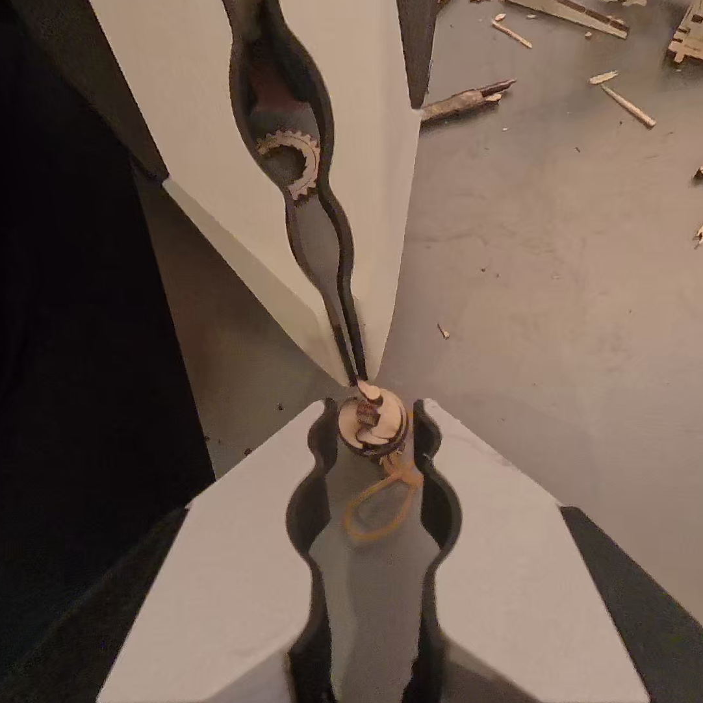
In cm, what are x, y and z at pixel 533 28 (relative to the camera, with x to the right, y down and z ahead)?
(7.6, -12.6, 24.3)

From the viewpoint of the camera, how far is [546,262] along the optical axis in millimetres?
197

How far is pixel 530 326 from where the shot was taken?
18.8 centimetres

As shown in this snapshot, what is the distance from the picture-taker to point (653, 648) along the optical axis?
61 mm

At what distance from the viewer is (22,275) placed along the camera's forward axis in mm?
243

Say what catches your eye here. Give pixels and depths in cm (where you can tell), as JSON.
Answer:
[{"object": "yellow rubber band", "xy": [377, 506]}, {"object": "gear", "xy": [290, 162], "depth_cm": 23.3}, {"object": "small wooden spool", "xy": [371, 420], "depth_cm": 14.3}]

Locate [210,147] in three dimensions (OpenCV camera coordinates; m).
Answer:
(-0.030, -0.041, 0.127)

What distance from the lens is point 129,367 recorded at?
0.228 metres

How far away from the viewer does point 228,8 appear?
0.408 ft

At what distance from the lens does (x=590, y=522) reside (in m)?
0.085

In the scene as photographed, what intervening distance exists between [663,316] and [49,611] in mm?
273

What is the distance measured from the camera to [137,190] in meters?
0.246
